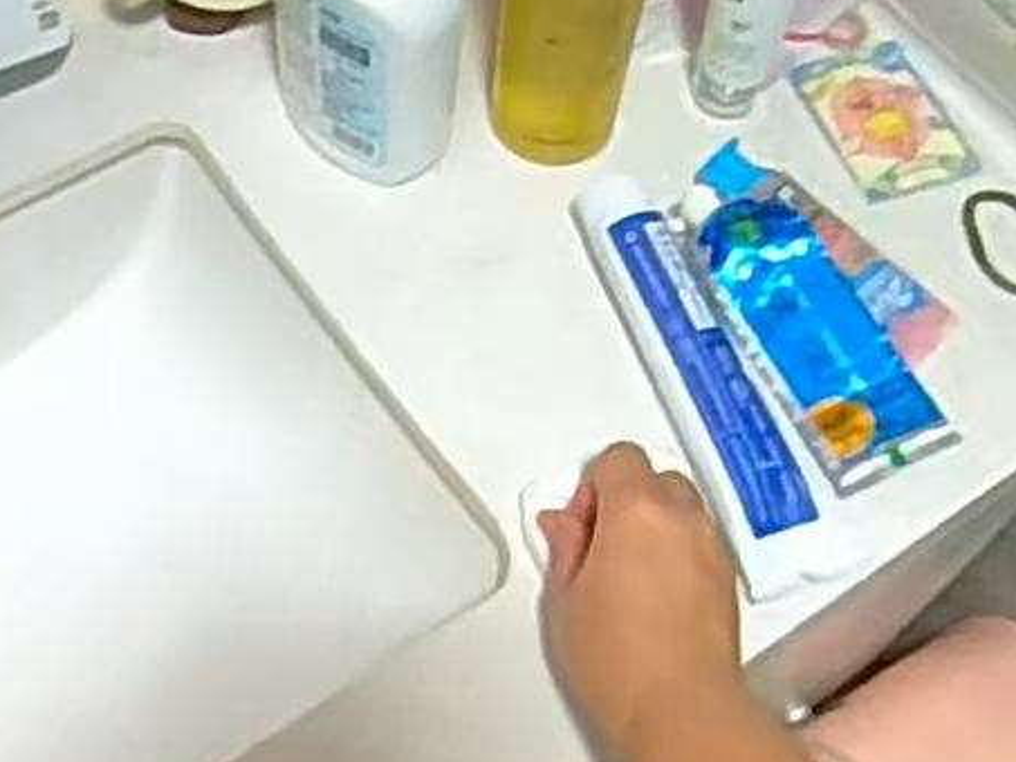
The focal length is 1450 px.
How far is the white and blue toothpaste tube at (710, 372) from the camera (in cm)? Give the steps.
Opposite edges: (619, 177), (809, 583)
Physical span ~ 19.6 cm
Apparent span = sqrt((809 - 619)**2 + (583 - 177)**2) = 448 px
Distance from the camera = focal length * physical span / apparent span = 1450 * 19.6 / 448 = 63.4 cm
